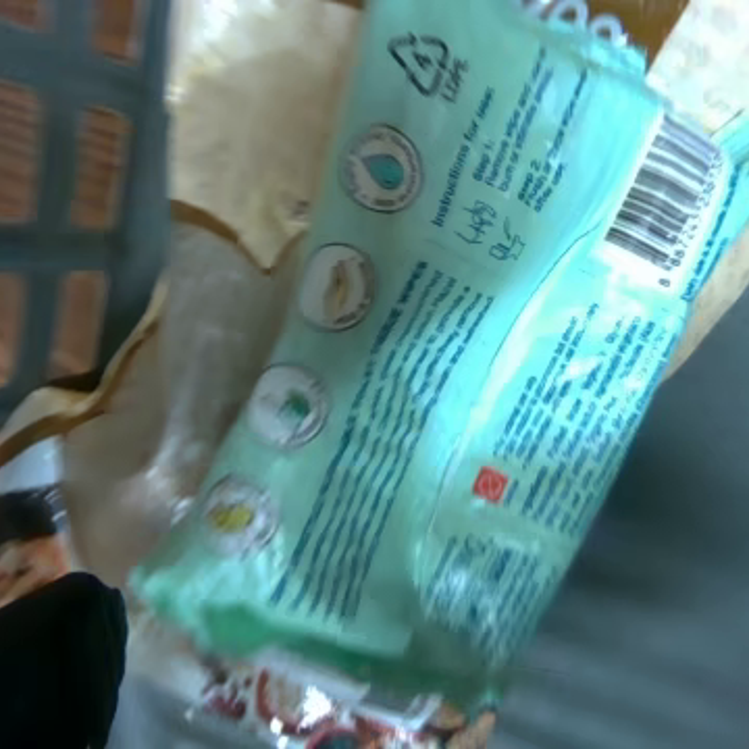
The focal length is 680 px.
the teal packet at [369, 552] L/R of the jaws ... left
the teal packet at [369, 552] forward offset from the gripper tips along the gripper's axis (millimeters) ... 20
